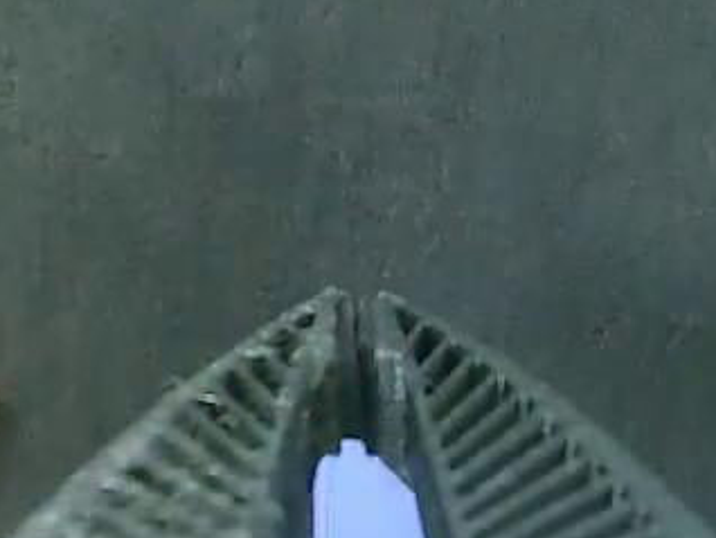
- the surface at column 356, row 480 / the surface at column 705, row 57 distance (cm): 10.2
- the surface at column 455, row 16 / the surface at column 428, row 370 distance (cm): 9.5
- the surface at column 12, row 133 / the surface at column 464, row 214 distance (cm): 8.1
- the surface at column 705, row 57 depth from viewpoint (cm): 18.9
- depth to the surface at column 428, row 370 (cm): 11.7
